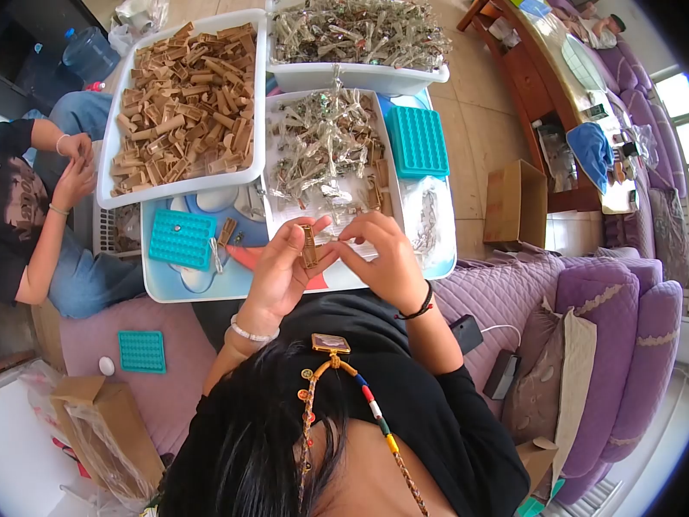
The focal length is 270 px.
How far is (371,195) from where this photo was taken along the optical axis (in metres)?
0.440

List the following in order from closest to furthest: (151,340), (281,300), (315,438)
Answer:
1. (315,438)
2. (281,300)
3. (151,340)

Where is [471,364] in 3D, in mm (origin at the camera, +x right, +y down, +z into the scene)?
(322, 260, 567)

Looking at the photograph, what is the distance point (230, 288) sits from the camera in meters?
0.417

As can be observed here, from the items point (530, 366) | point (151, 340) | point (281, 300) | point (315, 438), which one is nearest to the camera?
point (315, 438)

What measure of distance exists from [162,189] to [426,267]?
428 millimetres

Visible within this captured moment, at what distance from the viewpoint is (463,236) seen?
1.109 meters

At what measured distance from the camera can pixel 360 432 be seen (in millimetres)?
201

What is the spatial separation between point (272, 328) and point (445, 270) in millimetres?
320

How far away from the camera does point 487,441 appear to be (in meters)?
0.185

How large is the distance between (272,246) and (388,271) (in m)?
0.135

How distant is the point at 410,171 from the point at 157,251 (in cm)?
46.3

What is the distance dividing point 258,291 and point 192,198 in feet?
0.856

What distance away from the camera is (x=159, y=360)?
1.451ft

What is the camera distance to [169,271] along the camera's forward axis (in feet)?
1.295

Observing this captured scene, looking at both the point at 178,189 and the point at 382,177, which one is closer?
the point at 178,189

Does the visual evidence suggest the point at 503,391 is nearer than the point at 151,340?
No

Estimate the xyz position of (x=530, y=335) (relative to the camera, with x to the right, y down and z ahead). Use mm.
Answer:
(508, 202, 563)

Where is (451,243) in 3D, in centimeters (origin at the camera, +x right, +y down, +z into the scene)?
(20.2, -2.9, 46.9)

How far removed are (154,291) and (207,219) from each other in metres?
0.172

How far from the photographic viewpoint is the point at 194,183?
0.296m

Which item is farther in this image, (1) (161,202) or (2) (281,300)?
(1) (161,202)

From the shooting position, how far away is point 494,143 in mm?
1119
